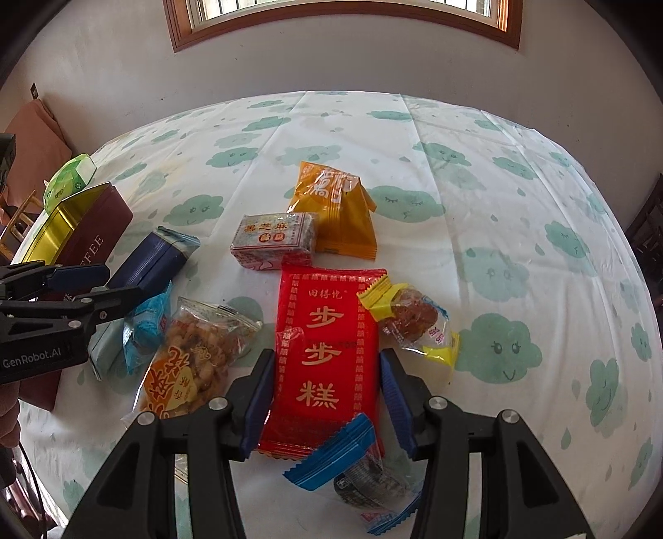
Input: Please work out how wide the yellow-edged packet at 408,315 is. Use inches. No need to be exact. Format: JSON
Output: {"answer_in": 1}
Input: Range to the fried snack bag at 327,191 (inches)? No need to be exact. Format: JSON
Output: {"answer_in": 6}
